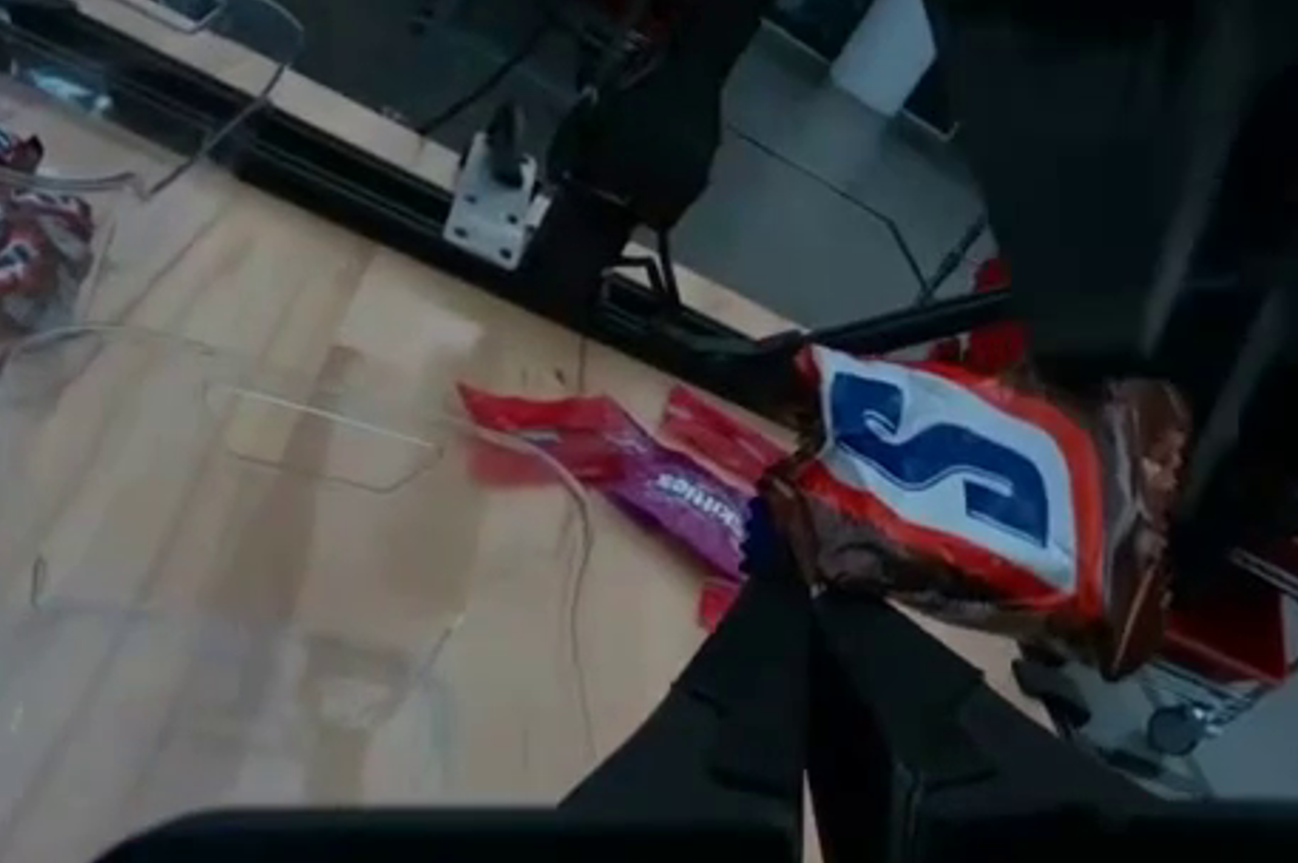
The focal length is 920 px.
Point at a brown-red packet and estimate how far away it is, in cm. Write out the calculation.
Pixel: (972, 492)
Edge pixels: (957, 624), (986, 378)
Span in pixels = sqrt((986 - 957)^2 + (624 - 378)^2) = 248 px
Actual span: about 2.8 cm
Distance = focal length * actual span / span in pixels = 920 * 2.8 / 248 = 10.4 cm
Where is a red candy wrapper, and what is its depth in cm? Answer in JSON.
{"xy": [651, 481], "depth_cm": 51.2}
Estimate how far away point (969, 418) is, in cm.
10.4
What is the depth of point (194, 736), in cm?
29.1
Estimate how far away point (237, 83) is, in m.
0.591
